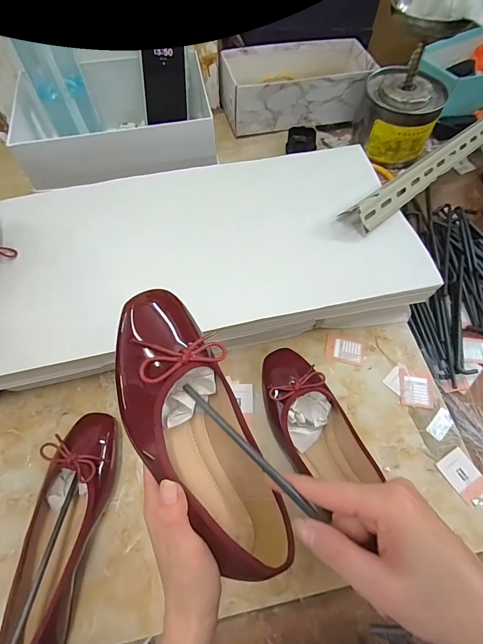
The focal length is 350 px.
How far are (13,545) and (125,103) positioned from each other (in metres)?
0.69

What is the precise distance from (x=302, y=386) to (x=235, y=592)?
0.22m

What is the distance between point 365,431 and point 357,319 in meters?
0.15

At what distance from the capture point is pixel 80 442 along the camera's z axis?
392mm

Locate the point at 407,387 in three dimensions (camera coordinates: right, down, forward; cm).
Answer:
(21.4, 8.5, 45.3)

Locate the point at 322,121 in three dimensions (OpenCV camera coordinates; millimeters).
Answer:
(161, -398, 696)

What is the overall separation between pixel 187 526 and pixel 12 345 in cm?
31.1

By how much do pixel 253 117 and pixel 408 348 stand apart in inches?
19.26

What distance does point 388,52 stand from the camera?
0.83 m

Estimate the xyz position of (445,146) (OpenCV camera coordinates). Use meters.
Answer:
(0.317, -0.272, 0.546)

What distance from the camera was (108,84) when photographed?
2.016 feet

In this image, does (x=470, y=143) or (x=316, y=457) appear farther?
(x=470, y=143)

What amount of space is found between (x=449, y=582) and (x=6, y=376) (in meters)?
0.46

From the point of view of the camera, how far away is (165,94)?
0.62 meters

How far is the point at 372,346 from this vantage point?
1.583 feet

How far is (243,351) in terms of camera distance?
468 mm

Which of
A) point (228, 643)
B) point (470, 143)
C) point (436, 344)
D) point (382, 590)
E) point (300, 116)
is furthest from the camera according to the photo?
point (300, 116)

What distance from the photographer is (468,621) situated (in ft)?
0.59

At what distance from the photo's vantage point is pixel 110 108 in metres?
0.64

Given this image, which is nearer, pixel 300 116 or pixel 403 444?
pixel 403 444

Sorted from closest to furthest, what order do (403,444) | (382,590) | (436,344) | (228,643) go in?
1. (382,590)
2. (228,643)
3. (403,444)
4. (436,344)

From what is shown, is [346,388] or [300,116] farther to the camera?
[300,116]

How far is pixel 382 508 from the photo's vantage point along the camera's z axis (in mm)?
205
